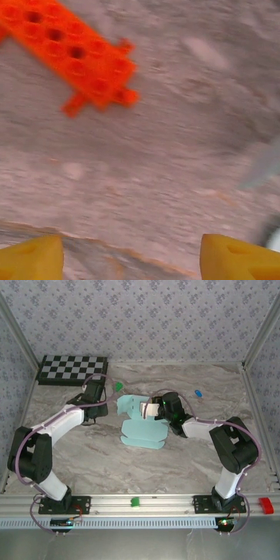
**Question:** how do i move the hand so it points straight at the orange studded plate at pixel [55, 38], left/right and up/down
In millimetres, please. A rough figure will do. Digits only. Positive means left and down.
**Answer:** [45, -49]

